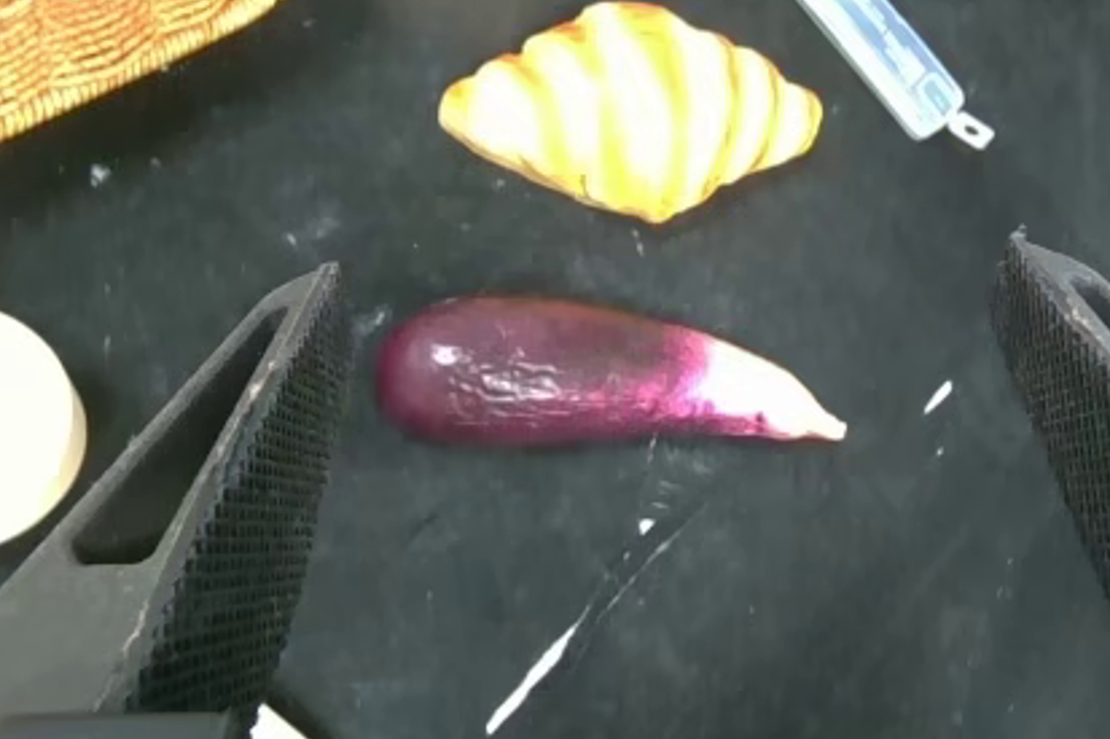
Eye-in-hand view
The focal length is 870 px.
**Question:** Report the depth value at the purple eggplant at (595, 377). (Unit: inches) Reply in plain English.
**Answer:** Measured from the camera, the purple eggplant at (595, 377) is 10.4 in away.

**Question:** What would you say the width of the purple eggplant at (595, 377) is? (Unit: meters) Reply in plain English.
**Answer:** The real-world width of the purple eggplant at (595, 377) is close to 0.040 m.

